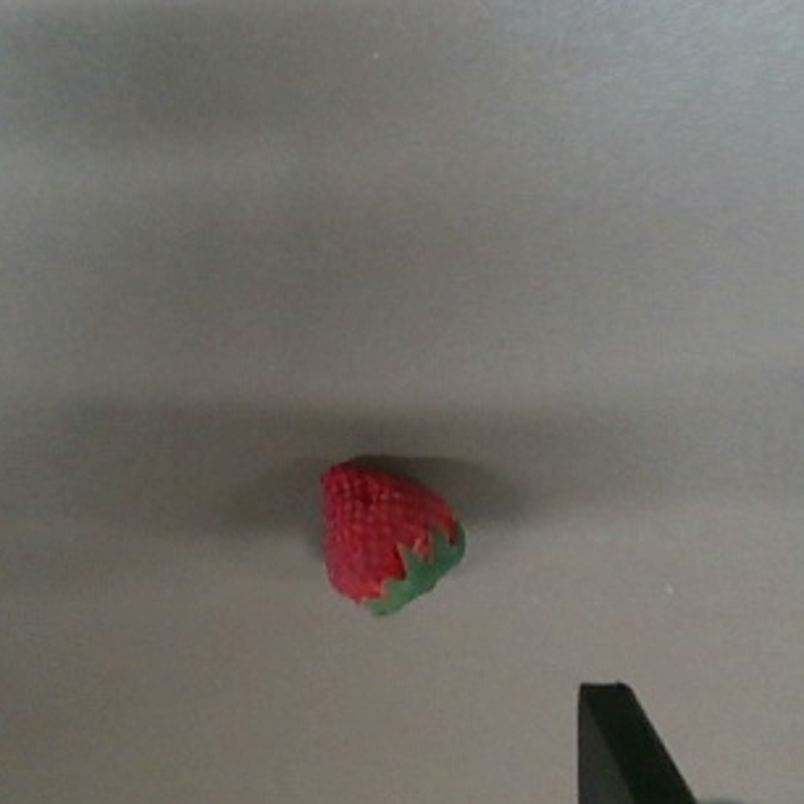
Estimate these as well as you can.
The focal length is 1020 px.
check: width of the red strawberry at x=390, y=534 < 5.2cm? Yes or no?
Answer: yes
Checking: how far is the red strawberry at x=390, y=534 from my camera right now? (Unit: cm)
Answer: That's 24.7cm.
